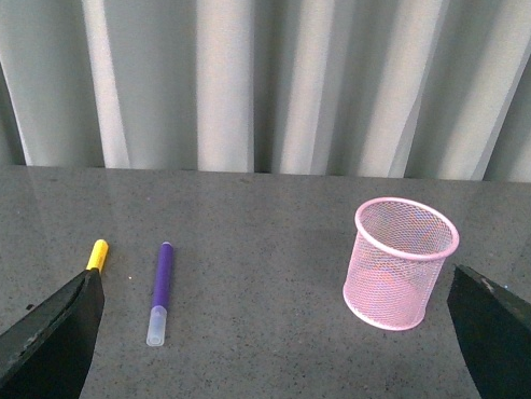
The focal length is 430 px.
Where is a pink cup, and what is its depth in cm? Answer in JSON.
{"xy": [405, 238], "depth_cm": 42.7}
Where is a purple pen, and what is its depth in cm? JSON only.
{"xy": [161, 292], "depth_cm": 43.1}
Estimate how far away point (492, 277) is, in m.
0.479
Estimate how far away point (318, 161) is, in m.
0.674
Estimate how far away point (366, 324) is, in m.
0.413
